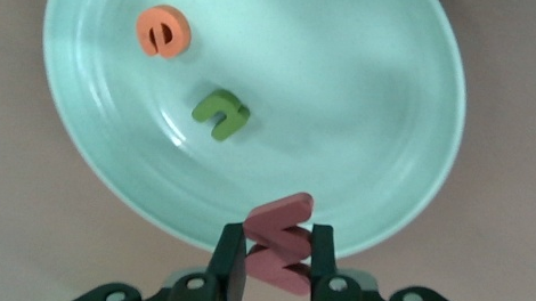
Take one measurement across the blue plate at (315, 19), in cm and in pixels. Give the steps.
Real size: about 19.2 cm
Opposite edges: (44, 52), (462, 74)
Size in pixels = sqrt((462 - 44)^2 + (74 - 52)^2) = 419 px
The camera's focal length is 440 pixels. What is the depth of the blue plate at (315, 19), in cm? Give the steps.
Distance = focal length * real size / size in pixels = 440 * 19.2 / 419 = 20.2 cm
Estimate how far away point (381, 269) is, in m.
0.271
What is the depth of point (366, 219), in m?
0.234
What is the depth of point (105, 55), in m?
0.225
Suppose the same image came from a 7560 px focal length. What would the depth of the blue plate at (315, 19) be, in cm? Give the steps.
Distance = focal length * real size / size in pixels = 7560 * 19.2 / 419 = 346.4 cm
